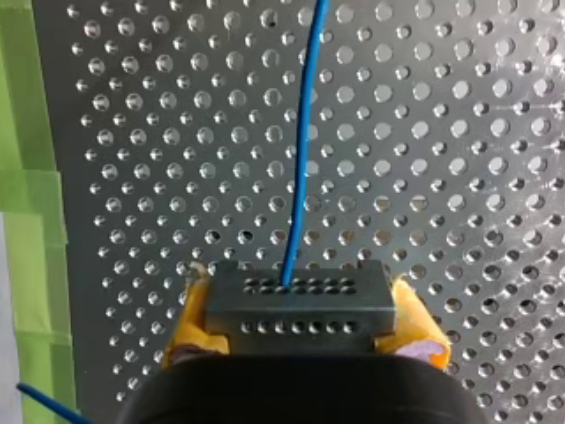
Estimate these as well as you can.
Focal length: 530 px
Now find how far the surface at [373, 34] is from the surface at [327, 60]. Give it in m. 0.027 m
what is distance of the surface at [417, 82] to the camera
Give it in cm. Depth: 28.1 cm.
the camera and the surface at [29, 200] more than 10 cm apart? Yes.
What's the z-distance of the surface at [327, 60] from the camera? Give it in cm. 28.6 cm, roughly.
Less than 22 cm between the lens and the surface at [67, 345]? No.
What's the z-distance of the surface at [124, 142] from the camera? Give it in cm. The surface at [124, 142] sits about 31.3 cm away.
